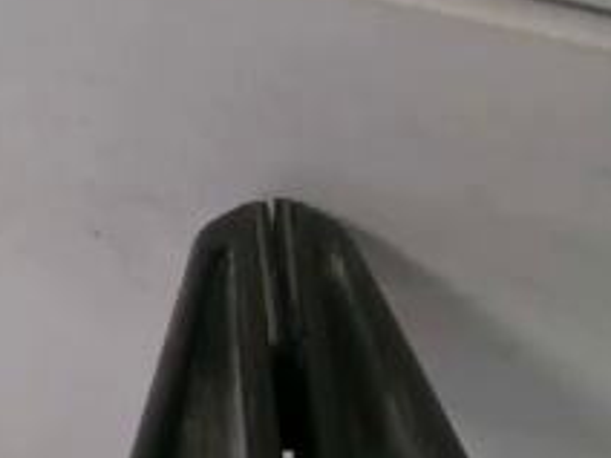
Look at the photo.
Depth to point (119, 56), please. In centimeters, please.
Roughly 16.0 cm.
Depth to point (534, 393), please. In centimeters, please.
Roughly 20.9 cm.
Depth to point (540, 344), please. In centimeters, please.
Roughly 19.2 cm.
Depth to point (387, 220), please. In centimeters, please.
Roughly 17.5 cm.
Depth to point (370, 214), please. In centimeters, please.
Roughly 17.6 cm.
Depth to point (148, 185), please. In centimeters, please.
Roughly 19.3 cm.
